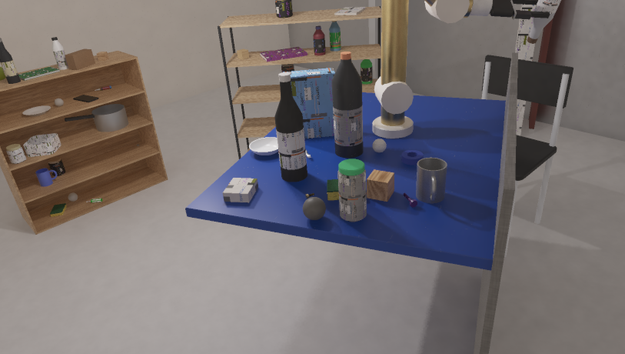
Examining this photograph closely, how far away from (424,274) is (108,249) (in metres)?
1.701

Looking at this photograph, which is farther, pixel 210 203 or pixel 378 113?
pixel 378 113

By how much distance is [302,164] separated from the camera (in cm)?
130.2

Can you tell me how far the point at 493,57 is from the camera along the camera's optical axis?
2.339 m

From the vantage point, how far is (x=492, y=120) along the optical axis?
5.250ft

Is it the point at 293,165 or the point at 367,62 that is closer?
the point at 293,165

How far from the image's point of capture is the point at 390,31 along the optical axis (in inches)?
54.62

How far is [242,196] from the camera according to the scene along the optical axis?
122.9 cm

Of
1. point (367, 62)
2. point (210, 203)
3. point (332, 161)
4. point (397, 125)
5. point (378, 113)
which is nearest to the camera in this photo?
point (210, 203)

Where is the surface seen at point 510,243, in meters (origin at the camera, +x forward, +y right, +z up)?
(2.371, 1.010, -0.340)

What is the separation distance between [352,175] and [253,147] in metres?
0.538

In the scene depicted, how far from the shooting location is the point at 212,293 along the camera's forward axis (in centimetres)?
220.2

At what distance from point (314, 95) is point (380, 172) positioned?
0.420m

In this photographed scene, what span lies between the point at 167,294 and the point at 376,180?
1.454 metres

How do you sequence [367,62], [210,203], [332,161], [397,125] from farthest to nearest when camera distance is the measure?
[367,62]
[397,125]
[332,161]
[210,203]

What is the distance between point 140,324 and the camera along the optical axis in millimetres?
2062

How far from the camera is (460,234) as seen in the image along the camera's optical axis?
105.1cm

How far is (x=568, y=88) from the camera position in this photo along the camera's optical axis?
2.138 meters

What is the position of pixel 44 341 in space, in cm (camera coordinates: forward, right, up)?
(201.5, -115.8, -70.8)

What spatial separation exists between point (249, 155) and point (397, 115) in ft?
1.633

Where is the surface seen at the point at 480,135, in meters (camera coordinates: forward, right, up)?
(1.499, 0.542, 0.133)

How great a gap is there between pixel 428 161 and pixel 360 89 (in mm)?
304
